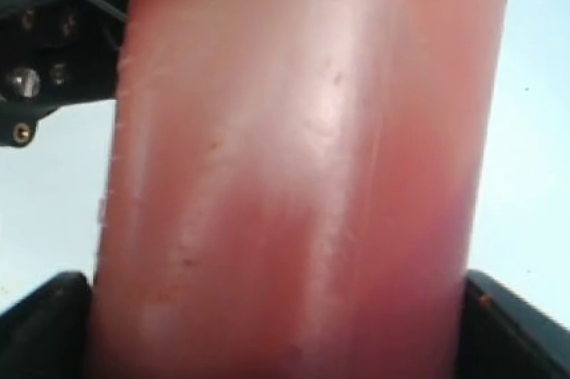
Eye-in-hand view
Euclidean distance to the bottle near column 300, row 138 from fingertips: 5 cm
